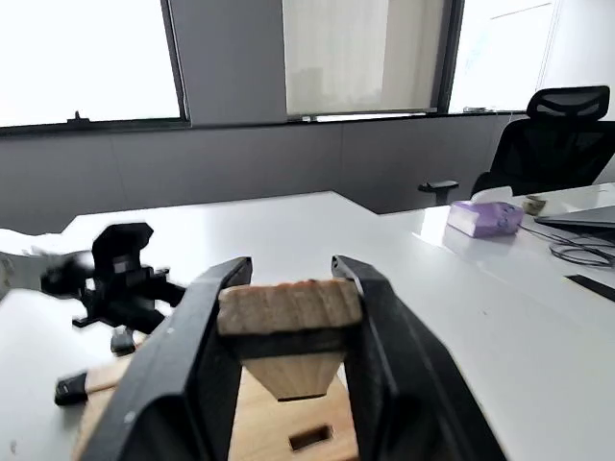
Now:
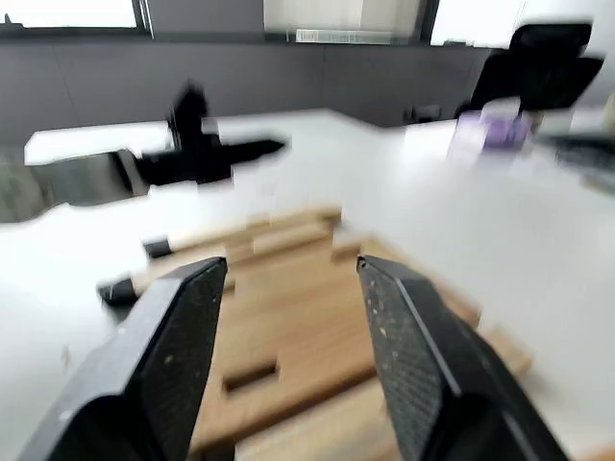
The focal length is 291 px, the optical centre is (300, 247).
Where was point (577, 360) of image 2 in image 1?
out of view
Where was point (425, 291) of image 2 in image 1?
on the gripper
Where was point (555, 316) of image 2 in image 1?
out of view
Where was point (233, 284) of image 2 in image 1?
hidden
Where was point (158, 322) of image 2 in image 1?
on the gripper
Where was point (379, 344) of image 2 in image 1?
on the gripper
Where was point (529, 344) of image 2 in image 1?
out of view
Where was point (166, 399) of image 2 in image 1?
on the gripper
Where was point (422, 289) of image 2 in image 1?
on the gripper
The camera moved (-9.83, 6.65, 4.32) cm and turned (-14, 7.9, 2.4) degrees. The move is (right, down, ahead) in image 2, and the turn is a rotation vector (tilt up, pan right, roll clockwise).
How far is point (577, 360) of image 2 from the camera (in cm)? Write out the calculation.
Match in image 1: out of view, so can't triangulate
Depth by eye ≈ 21.1 cm
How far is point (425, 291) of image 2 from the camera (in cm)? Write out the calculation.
Match in image 1: it moves with the camera, so can't triangulate
Depth by eye ≈ 7.0 cm
